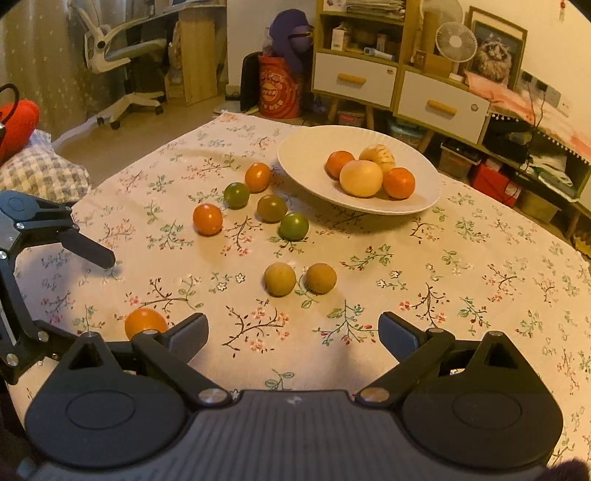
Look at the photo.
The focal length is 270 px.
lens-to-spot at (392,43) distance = 87 cm
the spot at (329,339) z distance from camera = 20 cm
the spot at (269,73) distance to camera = 117 cm
